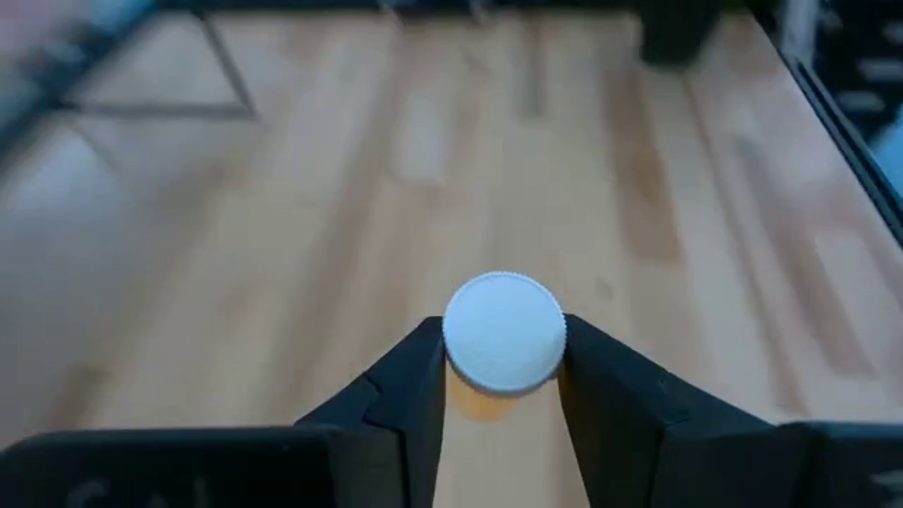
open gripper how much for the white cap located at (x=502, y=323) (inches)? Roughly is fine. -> ~1 inch.
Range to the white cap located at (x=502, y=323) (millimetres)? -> ~96 millimetres.
